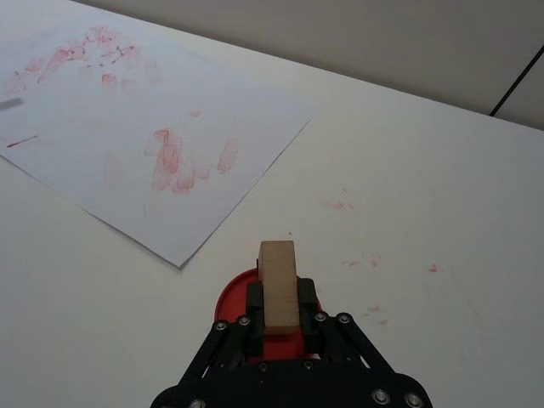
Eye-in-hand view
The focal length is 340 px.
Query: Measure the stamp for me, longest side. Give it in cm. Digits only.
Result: 4.6
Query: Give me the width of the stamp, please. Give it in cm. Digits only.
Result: 1.7
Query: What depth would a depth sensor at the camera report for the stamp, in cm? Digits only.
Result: 16.5
